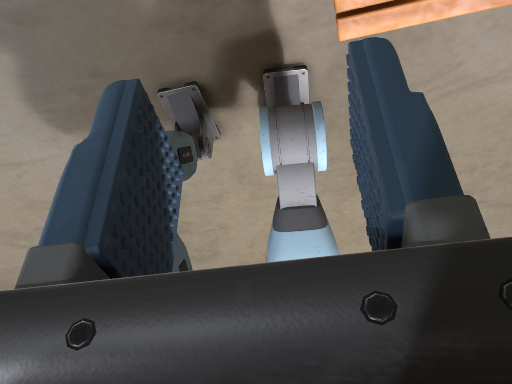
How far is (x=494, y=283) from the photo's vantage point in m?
0.06

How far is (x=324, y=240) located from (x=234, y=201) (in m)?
0.94

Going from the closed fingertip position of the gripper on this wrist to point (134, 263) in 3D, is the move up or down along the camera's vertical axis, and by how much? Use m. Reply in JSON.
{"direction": "down", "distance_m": 0.038}

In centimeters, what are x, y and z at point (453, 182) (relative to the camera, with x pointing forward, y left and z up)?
(8.0, -3.4, 0.2)

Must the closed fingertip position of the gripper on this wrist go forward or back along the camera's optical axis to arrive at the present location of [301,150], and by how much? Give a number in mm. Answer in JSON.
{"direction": "forward", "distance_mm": 683}

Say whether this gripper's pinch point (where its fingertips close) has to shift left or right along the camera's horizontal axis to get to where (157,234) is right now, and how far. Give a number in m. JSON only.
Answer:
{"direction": "left", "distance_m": 0.024}

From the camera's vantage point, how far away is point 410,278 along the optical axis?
0.208 feet

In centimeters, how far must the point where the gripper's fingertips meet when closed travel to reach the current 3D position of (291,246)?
72.9

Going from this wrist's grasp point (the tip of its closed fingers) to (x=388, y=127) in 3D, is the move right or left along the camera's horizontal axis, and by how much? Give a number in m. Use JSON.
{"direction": "right", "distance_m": 0.026}

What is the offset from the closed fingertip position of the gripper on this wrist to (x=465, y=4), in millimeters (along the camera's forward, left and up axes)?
(519, -296, 243)

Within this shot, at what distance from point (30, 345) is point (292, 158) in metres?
0.76

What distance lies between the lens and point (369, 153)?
94 mm

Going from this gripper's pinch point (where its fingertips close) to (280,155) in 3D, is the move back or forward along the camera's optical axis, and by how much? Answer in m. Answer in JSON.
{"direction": "forward", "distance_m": 0.691}

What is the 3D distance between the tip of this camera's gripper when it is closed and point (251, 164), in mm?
1462

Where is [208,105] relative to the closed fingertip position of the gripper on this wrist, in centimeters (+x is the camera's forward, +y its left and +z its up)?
(124.8, 14.2, 23.7)

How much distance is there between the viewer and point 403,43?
1.22 m

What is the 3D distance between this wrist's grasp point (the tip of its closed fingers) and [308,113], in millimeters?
703

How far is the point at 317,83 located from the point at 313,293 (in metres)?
1.30

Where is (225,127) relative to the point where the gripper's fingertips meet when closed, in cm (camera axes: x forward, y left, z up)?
(132.0, 9.6, 18.2)

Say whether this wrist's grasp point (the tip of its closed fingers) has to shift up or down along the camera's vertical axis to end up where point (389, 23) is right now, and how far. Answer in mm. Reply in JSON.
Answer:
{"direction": "up", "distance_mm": 224}
